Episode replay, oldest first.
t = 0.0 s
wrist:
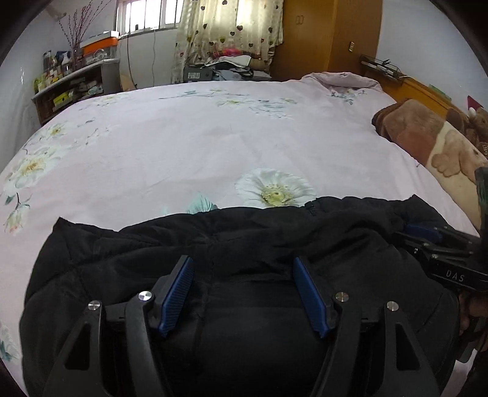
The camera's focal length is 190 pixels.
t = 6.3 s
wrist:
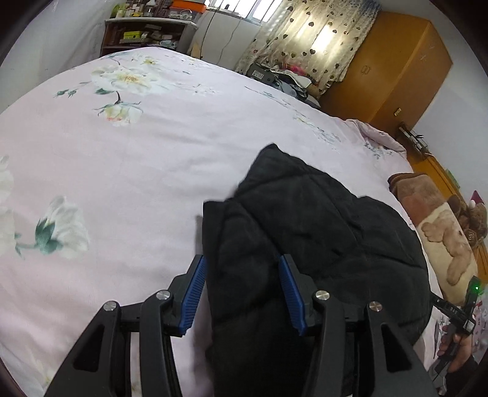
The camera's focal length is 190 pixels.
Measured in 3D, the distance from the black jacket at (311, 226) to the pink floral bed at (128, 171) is 0.190 m.
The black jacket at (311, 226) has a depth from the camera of 0.125 m.
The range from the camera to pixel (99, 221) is 0.134 m.
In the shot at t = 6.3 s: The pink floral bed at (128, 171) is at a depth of 0.179 m.
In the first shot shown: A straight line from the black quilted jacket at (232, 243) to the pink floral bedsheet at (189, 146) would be 0.232 m long.
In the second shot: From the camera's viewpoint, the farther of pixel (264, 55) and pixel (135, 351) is pixel (264, 55).
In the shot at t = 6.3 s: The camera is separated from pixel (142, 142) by 0.212 m.
